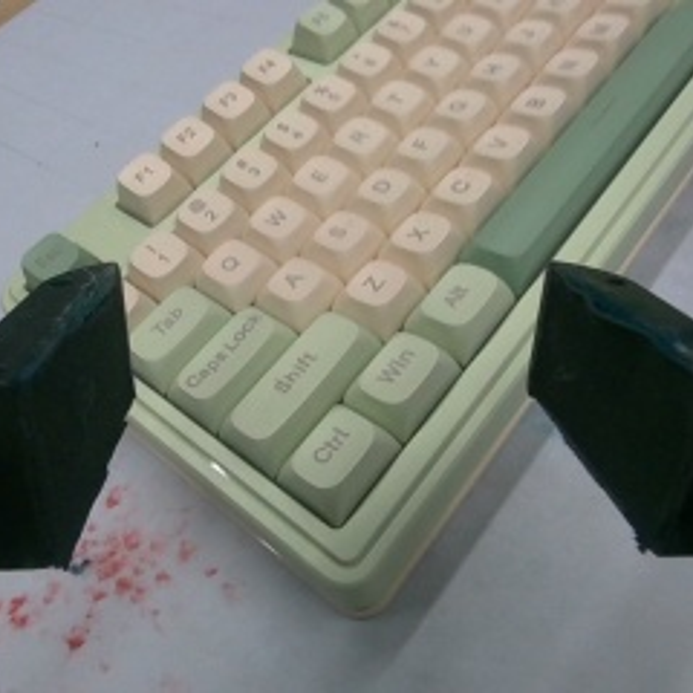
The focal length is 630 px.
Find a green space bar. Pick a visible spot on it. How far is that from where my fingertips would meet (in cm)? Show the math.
Where the fingertips would meet: at (328, 320), depth ≈ 10.8 cm
Green space bar: at (526, 226), depth ≈ 15.4 cm
Ahead = object depth − fingertip depth = 15.4 − 10.8 = 4.6 cm
Right of the fingertips ≈ 5.1 cm
Down from the fingertips ≈ -2.5 cm
Straight-line distance = √(ahead² + right² + down²) = √(4.6² + 5.1² + (-2.5)²) = 7.3 cm
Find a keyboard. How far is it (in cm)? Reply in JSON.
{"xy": [454, 140], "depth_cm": 17.7}
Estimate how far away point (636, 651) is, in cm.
12.3
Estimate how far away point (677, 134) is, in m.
0.169
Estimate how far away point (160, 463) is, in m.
0.176
